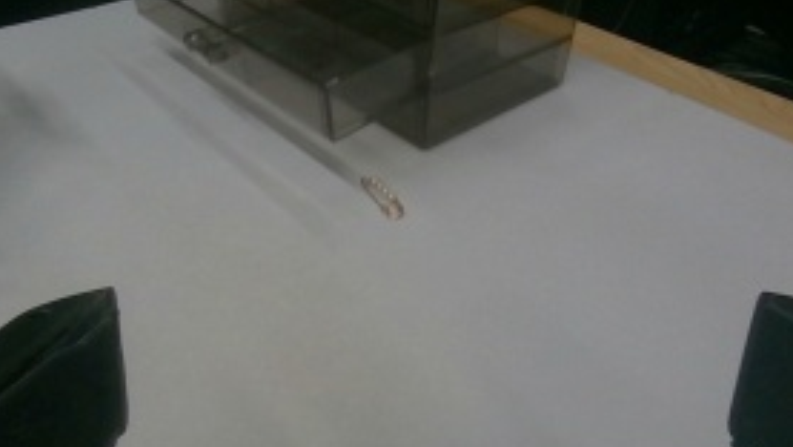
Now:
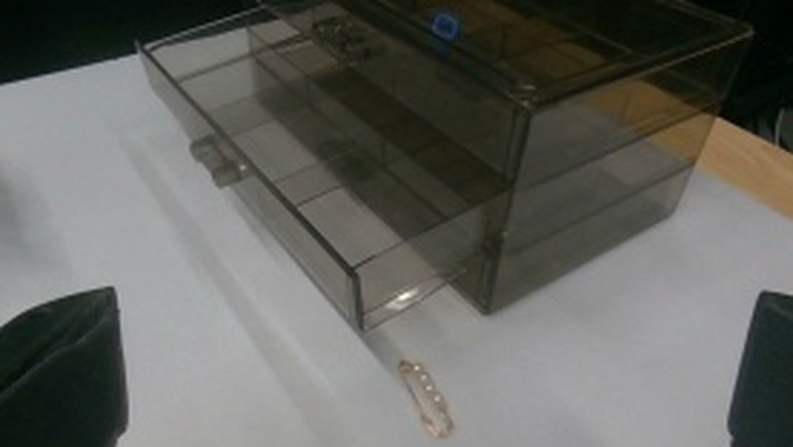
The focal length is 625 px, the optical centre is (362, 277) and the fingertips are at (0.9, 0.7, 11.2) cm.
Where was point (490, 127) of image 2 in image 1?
out of view
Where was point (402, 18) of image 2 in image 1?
out of view
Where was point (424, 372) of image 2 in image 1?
[380, 182]
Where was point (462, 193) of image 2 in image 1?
[396, 46]
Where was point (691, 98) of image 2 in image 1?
out of view
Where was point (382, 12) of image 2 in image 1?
out of view
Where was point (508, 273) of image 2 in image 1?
[436, 113]
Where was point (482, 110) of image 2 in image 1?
out of view
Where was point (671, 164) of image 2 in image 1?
[553, 39]
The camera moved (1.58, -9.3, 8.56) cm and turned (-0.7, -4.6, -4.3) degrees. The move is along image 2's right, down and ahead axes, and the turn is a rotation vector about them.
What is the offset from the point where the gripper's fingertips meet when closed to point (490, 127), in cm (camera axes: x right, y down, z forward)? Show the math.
Match in image 1: out of view, so can't triangulate
Depth by eye ~ 22.9 cm
Right of the camera = (x - centre x) * depth / focal length = (490 - 362) * 22.9 / 625 = 4.7 cm
Down from the camera = (y - centre y) * depth / focal length = (127 - 277) * 22.9 / 625 = -5.5 cm
Offset = (right, down, depth) - fingertips = (4.7, -5.5, 22.9) - (0.9, 0.7, 11.2) = (3.8, -6.2, 11.7) cm
Would the fingertips close on that exact spot? no
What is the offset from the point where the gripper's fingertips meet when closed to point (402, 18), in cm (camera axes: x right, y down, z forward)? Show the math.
Match in image 1: out of view, so can't triangulate
Depth by eye ~ 26.2 cm
Right of the camera = (x - centre x) * depth / focal length = (402 - 362) * 26.2 / 625 = 1.7 cm
Down from the camera = (y - centre y) * depth / focal length = (18 - 277) * 26.2 / 625 = -10.9 cm
Offset = (right, down, depth) - fingertips = (1.7, -10.9, 26.2) - (0.9, 0.7, 11.2) = (0.8, -11.6, 15.0) cm
Would the fingertips close on that exact spot? no
